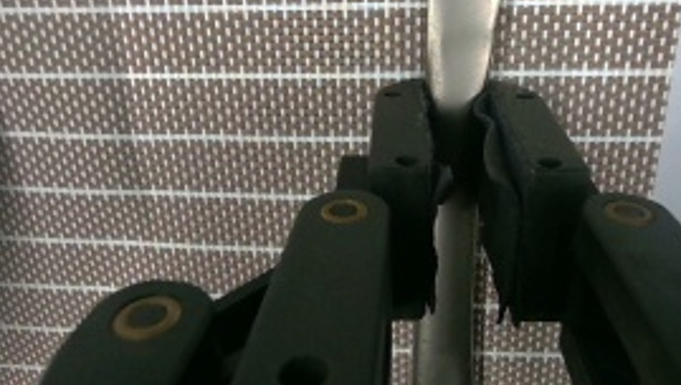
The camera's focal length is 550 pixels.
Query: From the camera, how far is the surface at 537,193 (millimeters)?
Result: 73 millimeters
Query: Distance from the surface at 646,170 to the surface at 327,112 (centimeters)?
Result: 6.6 centimeters
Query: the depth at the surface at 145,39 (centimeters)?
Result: 11.3 centimeters
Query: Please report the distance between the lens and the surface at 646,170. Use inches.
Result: 4.1 inches
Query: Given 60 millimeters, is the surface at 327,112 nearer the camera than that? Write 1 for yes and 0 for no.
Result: 0
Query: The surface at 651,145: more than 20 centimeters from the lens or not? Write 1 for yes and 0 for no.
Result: 0
